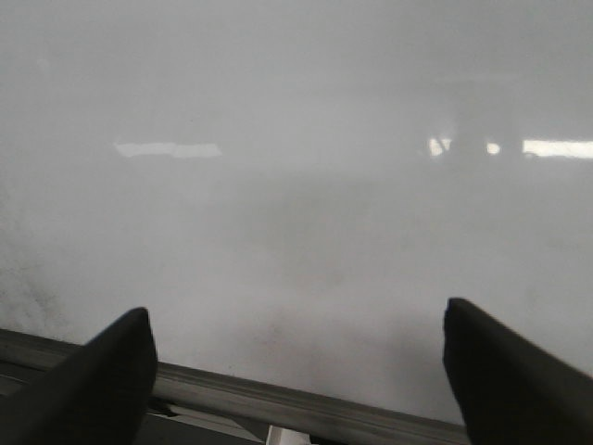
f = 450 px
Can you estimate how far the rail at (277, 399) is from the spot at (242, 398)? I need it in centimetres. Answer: around 1.9 cm
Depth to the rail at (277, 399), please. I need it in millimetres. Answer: around 223 mm
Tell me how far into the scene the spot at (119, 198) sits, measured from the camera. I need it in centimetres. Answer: around 23.6 cm
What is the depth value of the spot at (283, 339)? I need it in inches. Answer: around 8.7 in
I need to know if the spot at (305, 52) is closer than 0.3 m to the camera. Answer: yes
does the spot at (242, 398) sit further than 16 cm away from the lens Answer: yes
